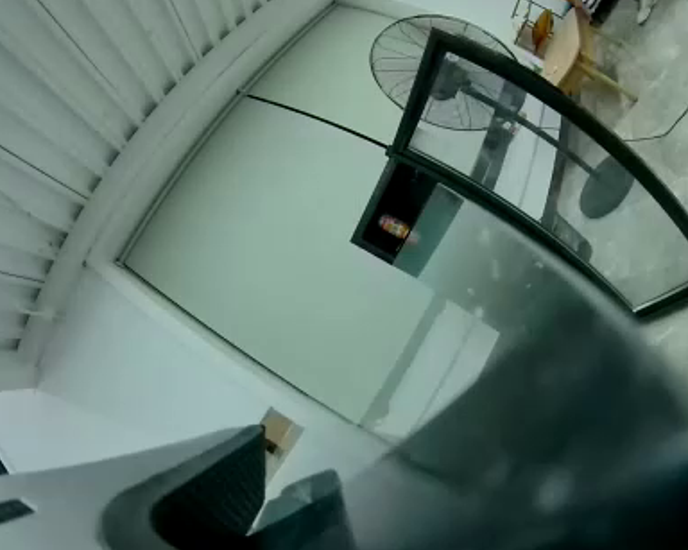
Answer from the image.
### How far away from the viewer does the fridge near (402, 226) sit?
Approx. 0.99 metres

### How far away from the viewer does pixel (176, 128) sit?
Approx. 1.55 metres

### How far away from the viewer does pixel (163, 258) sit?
Approx. 1.61 metres

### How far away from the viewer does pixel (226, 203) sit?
Approx. 1.70 metres

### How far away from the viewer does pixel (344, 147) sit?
Approx. 1.78 metres

